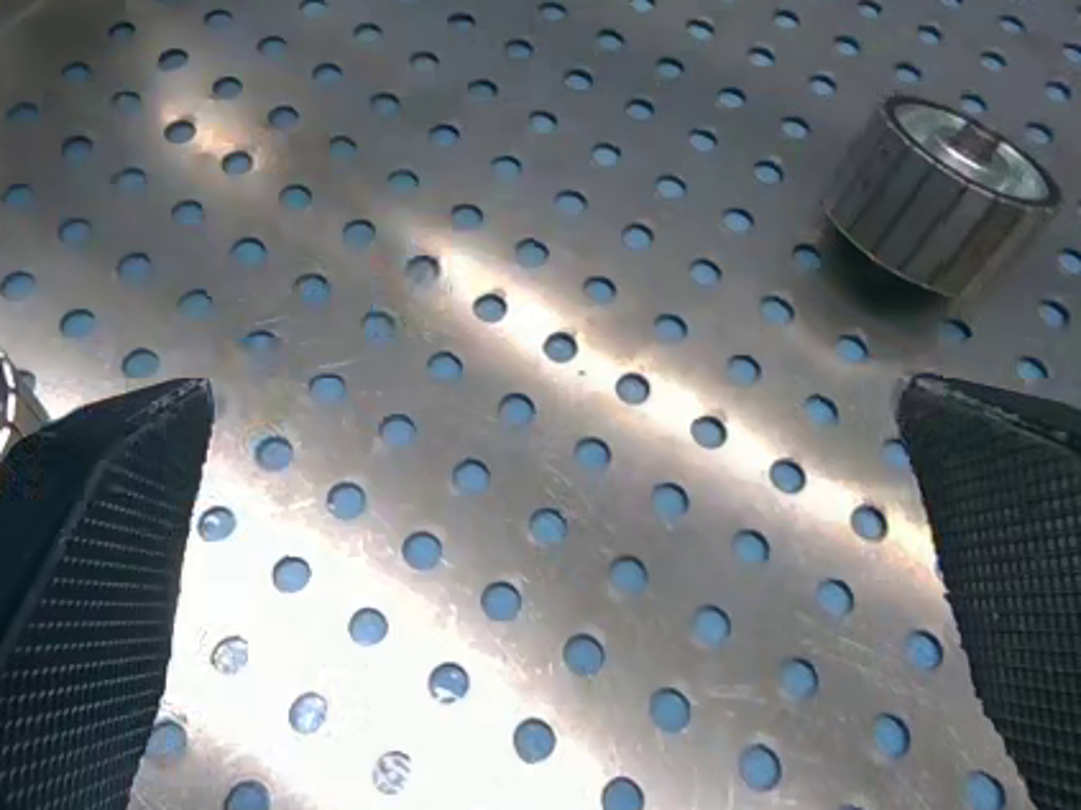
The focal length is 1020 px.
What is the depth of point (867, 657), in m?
0.18
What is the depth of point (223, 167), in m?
0.22
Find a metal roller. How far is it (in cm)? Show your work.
Location: (931, 192)
Edges: (856, 138), (1010, 252)
Apparent span = sqrt((1010 - 856)**2 + (252 - 138)**2) = 192 px
Actual span ~ 3.7 cm
Depth = focal length * actual span / apparent span = 1020 * 3.7 / 192 = 19.7 cm
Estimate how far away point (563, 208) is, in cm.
22.6
